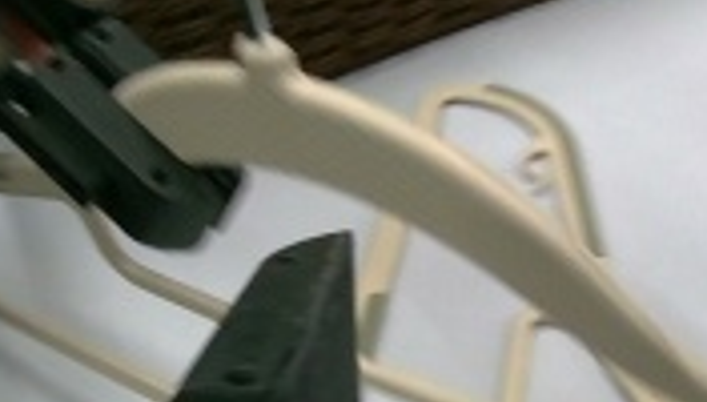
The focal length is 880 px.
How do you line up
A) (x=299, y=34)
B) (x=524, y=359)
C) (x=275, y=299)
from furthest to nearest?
(x=299, y=34) > (x=524, y=359) > (x=275, y=299)

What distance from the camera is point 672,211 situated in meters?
0.314

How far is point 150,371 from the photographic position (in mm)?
301

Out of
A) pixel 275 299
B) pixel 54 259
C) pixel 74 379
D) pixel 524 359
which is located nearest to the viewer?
pixel 275 299

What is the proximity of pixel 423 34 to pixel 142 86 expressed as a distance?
277 mm

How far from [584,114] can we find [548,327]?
0.404ft

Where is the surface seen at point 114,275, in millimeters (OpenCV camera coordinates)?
(-87, 28, 342)

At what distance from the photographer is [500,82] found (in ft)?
1.303

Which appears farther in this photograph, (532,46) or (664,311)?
(532,46)

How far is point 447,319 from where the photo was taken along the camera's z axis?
0.964 feet

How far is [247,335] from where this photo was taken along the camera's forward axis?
0.083 metres

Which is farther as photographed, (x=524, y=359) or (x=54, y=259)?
(x=54, y=259)

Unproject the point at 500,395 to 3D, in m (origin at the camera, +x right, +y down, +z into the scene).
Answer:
(0.046, 0.060, 0.265)

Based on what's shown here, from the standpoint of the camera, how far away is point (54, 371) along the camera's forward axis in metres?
0.310

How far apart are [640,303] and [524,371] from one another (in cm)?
4.9

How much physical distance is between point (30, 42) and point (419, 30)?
0.818ft

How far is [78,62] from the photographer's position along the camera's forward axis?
0.170 meters

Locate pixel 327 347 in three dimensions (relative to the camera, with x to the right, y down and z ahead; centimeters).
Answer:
(-0.2, 1.5, 8.8)

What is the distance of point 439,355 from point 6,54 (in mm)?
164

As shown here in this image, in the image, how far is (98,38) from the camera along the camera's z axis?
0.592 feet

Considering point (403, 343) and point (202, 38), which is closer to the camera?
point (403, 343)

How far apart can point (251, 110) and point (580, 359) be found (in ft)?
0.530

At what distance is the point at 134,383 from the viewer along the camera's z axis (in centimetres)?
29.9
